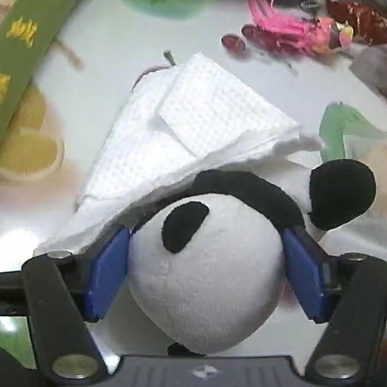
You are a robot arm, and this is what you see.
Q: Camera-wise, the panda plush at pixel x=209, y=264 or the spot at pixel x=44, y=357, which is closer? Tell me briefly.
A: The spot at pixel x=44, y=357 is closer to the camera.
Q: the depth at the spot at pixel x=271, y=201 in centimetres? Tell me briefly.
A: Roughly 15.5 cm from the viewpoint.
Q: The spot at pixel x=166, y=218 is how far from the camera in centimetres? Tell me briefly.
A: It's roughly 14.0 cm from the lens.
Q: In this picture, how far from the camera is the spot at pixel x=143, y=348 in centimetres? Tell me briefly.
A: Roughly 18.8 cm.
